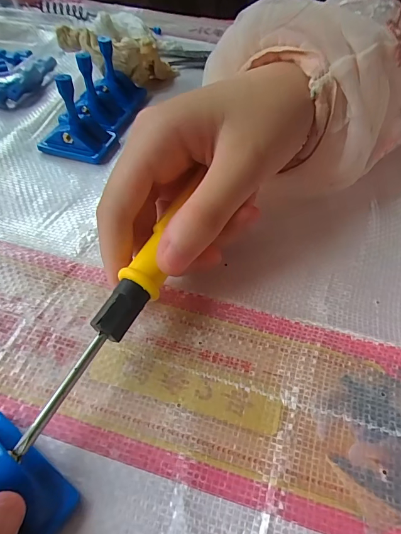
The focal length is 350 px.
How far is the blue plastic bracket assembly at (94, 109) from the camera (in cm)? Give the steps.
Opposite edges: (110, 40), (40, 151)
Real size ~ 9.2 cm
Apparent size = sqrt((110 - 40)**2 + (151 - 40)**2) = 131 px
Depth = focal length * real size / apparent size = 350 * 9.2 / 131 = 24.6 cm
